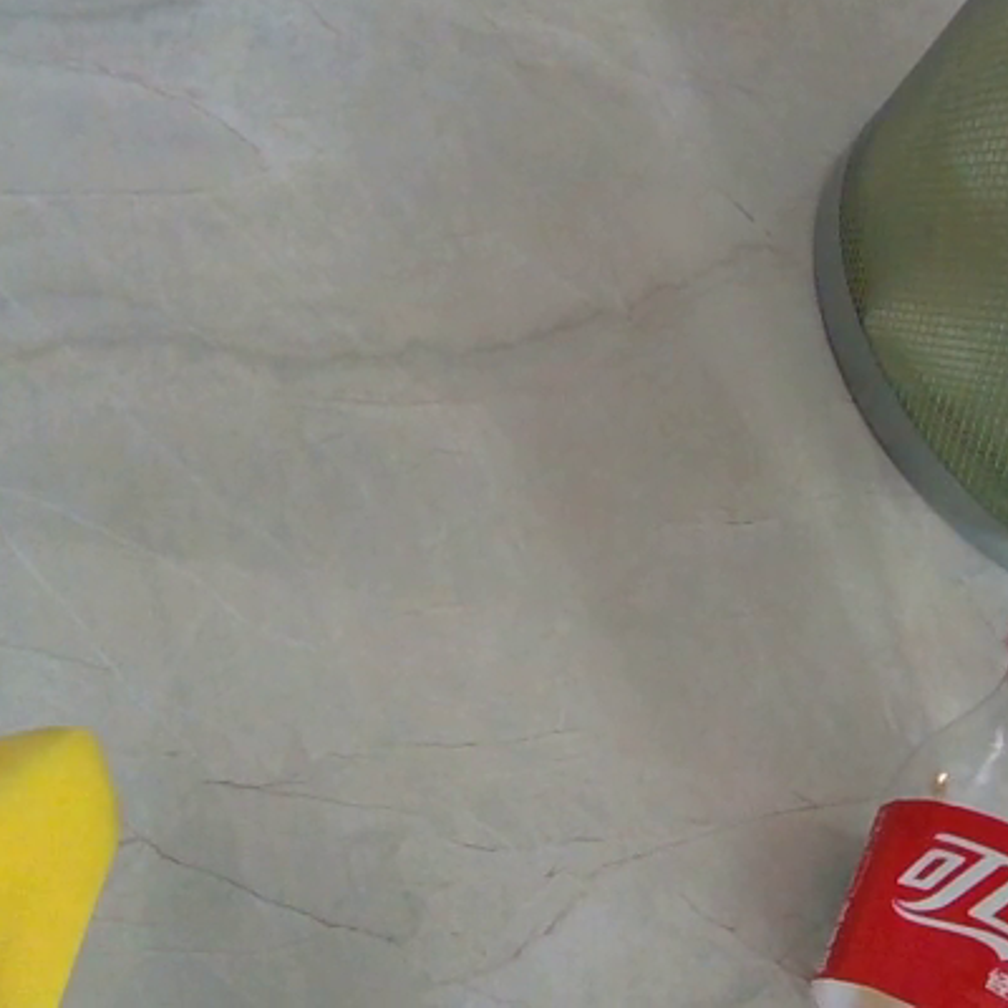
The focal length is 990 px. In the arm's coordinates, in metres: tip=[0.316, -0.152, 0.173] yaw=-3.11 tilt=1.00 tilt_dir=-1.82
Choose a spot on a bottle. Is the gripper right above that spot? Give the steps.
Bottle: pixel (984, 905)
Going straight down, the gripper lands at: (330, 869)
Error right in the picture: about 0.128 m
Error up in the picture: about -0.009 m
Picture right, in the arm's axes = (cos(yaw), sin(yaw)) = (cos(-3.11), sin(-3.11)) = (-1.000, -0.032)
Picture up, in the arm's axes = (-sin(yaw), cos(yaw)) = (0.032, -1.000)
Move = error right * picture right + error up * picture up = 0.128 * (-1.000, -0.032) + (-0.009) * (0.032, -1.000) = (-0.128, 0.005) m
Target = tip + move = (0.316, -0.152) + (-0.128, 0.005) = (0.188, -0.147) m
Length of the move = sqrt((-0.128)^2 + 0.005^2) = 0.128 m
Lined up (within 0.02 m)? 0.128 >= 0.02, so no
